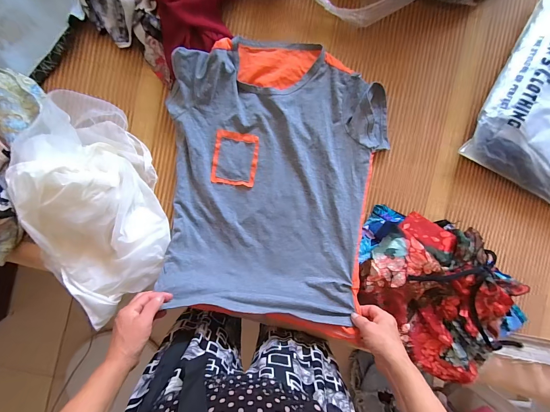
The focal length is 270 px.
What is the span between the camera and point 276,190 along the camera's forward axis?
549mm

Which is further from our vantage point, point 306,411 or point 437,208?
point 437,208

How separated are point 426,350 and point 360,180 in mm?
353

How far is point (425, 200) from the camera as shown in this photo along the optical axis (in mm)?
561

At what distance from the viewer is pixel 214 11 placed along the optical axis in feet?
1.67

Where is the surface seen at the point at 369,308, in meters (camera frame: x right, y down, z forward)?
(0.168, 0.183, 0.485)

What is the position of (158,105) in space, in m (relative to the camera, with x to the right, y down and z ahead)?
(-0.229, -0.198, 0.538)

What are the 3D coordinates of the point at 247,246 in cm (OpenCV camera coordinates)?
(-5.6, 8.3, 55.1)

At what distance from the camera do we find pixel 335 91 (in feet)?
1.77

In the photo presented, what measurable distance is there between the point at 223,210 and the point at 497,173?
1.787ft

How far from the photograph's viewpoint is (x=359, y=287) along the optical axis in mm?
503

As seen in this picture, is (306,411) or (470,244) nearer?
(306,411)

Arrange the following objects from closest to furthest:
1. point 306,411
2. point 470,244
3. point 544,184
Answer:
point 306,411
point 470,244
point 544,184

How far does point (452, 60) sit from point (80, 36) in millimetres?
724

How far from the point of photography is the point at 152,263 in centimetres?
49.4

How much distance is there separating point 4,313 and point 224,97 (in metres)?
1.14

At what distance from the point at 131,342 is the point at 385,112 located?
0.59m

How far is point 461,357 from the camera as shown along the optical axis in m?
0.51

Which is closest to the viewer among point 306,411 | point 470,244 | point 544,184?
point 306,411

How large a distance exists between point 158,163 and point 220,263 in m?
0.23

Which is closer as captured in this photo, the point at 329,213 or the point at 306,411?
the point at 306,411

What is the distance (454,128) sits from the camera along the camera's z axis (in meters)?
0.55

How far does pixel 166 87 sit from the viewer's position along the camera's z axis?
53.5cm
